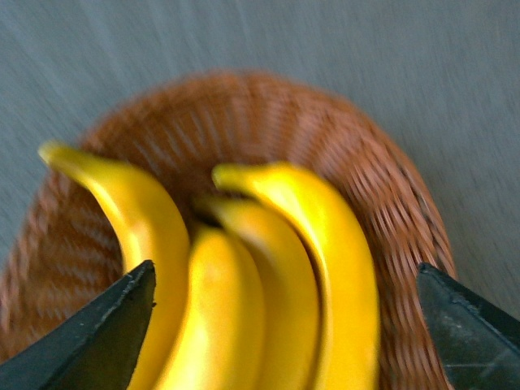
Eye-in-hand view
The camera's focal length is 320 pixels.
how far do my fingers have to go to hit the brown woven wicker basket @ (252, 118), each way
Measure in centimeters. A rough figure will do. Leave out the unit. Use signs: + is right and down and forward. [-1, 0, 15]
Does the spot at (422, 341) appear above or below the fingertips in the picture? below
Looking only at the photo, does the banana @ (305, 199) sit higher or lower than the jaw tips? higher
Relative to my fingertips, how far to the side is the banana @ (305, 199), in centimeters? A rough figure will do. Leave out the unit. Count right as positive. 2
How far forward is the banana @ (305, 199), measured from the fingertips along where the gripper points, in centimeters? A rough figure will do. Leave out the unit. 10
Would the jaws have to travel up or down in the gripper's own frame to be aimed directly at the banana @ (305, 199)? down
